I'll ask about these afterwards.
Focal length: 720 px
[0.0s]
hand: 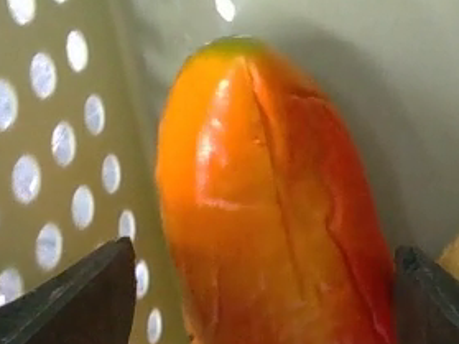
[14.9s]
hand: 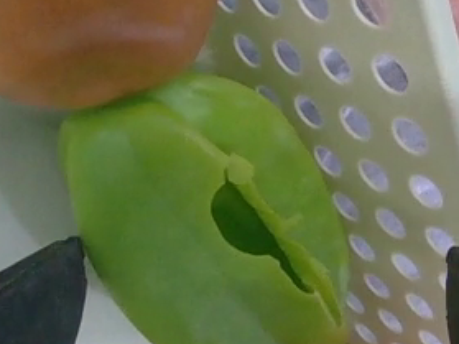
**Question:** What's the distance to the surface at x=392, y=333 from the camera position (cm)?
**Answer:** around 20.3 cm

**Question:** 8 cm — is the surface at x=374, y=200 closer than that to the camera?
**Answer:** no

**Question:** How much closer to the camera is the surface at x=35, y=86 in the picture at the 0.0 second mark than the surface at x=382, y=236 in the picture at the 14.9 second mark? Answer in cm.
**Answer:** 4.2 cm

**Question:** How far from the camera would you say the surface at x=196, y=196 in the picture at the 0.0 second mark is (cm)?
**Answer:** around 13.5 cm

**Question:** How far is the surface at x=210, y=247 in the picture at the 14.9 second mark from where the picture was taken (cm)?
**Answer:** around 15.4 cm

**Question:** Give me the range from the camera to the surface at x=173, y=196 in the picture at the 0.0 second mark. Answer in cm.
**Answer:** around 13.9 cm

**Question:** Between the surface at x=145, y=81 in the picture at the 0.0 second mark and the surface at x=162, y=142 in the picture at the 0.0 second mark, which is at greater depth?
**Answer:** the surface at x=145, y=81 in the picture at the 0.0 second mark

